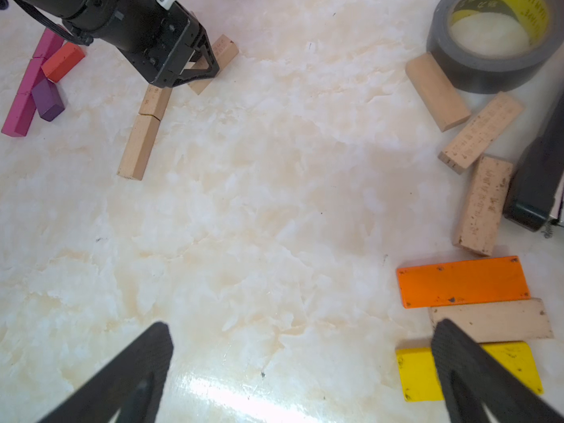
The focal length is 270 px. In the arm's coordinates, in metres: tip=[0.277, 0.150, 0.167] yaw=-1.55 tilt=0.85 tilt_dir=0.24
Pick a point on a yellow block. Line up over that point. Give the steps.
Yellow block: at (414, 375)
Where the gripper would land: (340, 311)
Gap right in the picture ≈ 0.053 m
Gap up in the picture ≈ -0.039 m
Picture right, in the arm's axes = (cos(yaw), sin(yaw)) = (cos(-1.55), sin(-1.55)) = (0.021, -1.000)
Picture up, in the arm's axes = (-sin(yaw), cos(yaw)) = (1.000, 0.021)
Move = gap right · picture right + gap up · picture up = 0.053 · (0.021, -1.000) + (-0.039) · (1.000, 0.021) = (-0.038, -0.054) m
Target = tip + move = (0.277, 0.150) + (-0.038, -0.054) = (0.239, 0.096) m
Length of the move = √((-0.038)² + (-0.054)²) = 0.066 m
Lined up before the move (within 0.02 m)? 0.066 ≥ 0.02, so no
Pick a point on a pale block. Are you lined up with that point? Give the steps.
Pale block: at (498, 319)
Where the gripper would land: (340, 311)
Gap right in the picture ≈ 0.116 m
Gap up in the picture ≈ -0.002 m
Picture right, in the arm's axes = (cos(yaw), sin(yaw)) = (cos(-1.55), sin(-1.55)) = (0.021, -1.000)
Picture up, in the arm's axes = (-sin(yaw), cos(yaw)) = (1.000, 0.021)
Move = gap right · picture right + gap up · picture up = 0.116 · (0.021, -1.000) + (-0.002) · (1.000, 0.021) = (0.000, -0.116) m
Target = tip + move = (0.277, 0.150) + (0.000, -0.116) = (0.277, 0.034) m
Length of the move = √(0.000² + (-0.116)²) = 0.116 m
Lined up (within 0.02 m)? 0.116 ≥ 0.02, so no
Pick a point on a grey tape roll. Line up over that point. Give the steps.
Grey tape roll: at (493, 71)
Where the gripper would land: (340, 311)
Gap right in the picture ≈ 0.144 m
Gap up in the picture ≈ 0.181 m
Picture right, in the arm's axes = (cos(yaw), sin(yaw)) = (cos(-1.55), sin(-1.55)) = (0.021, -1.000)
Picture up, in the arm's axes = (-sin(yaw), cos(yaw)) = (1.000, 0.021)
Move = gap right · picture right + gap up · picture up = 0.144 · (0.021, -1.000) + 0.181 · (1.000, 0.021) = (0.184, -0.140) m
Target = tip + move = (0.277, 0.150) + (0.184, -0.140) = (0.461, 0.010) m
Length of the move = √(0.184² + (-0.140)²) = 0.231 m
Lined up before the move (within 0.02 m)? 0.231 ≥ 0.02, so no
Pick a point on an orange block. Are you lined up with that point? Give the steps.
Orange block: at (462, 281)
Where the gripper would land: (340, 311)
Gap right in the picture ≈ 0.096 m
Gap up in the picture ≈ 0.022 m
Picture right, in the arm's axes = (cos(yaw), sin(yaw)) = (cos(-1.55), sin(-1.55)) = (0.021, -1.000)
Picture up, in the arm's axes = (-sin(yaw), cos(yaw)) = (1.000, 0.021)
Move = gap right · picture right + gap up · picture up = 0.096 · (0.021, -1.000) + 0.022 · (1.000, 0.021) = (0.024, -0.096) m
Target = tip + move = (0.277, 0.150) + (0.024, -0.096) = (0.301, 0.054) m
Length of the move = √(0.024² + (-0.096)²) = 0.099 m
Lined up (within 0.02 m)? 0.099 ≥ 0.02, so no
